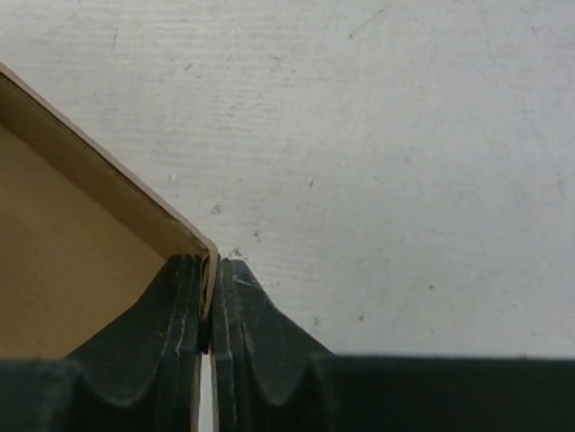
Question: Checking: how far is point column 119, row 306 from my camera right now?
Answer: 215 millimetres

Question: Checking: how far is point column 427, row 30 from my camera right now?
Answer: 261 millimetres

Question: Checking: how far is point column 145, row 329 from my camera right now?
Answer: 93 millimetres

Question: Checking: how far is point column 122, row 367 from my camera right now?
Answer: 78 millimetres

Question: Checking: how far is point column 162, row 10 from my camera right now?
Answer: 258 millimetres

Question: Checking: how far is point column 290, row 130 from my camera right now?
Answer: 245 millimetres

